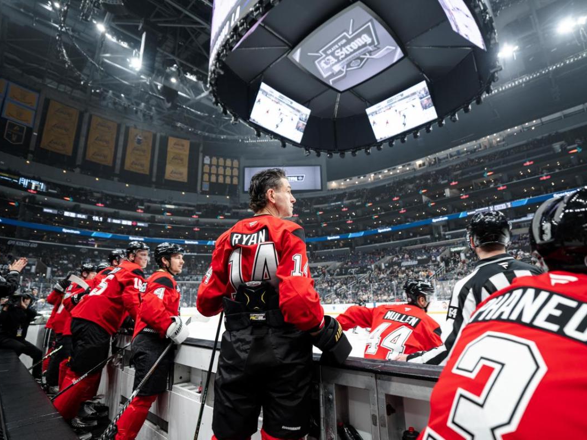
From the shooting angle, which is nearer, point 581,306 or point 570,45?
point 581,306

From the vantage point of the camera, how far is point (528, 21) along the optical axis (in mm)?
17460

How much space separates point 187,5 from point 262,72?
24.9 feet

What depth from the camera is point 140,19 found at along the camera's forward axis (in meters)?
10.5

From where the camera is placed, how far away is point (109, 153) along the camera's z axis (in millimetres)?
28819

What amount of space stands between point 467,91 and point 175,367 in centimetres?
557

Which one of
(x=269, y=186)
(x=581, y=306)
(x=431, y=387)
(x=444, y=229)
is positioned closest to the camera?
(x=581, y=306)

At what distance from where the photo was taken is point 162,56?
1332 cm

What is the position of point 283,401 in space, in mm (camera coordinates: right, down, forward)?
(-40, 779, 1353)

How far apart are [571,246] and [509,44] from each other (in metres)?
22.8

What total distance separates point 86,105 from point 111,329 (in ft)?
101

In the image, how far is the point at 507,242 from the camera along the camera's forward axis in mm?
1957

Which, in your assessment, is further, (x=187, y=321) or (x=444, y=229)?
(x=444, y=229)

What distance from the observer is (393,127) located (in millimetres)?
5637

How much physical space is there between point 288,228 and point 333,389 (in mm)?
779

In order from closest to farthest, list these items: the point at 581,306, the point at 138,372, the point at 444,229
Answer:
the point at 581,306 < the point at 138,372 < the point at 444,229

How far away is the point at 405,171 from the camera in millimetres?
34114

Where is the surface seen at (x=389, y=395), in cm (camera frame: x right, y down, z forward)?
(40, 73, 129)

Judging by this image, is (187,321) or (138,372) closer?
(138,372)

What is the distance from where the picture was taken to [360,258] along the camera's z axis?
99.1 feet

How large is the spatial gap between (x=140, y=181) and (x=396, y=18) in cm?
3239

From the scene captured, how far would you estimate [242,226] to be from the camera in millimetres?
1642

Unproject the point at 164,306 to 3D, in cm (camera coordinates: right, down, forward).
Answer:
(-105, 70, 262)
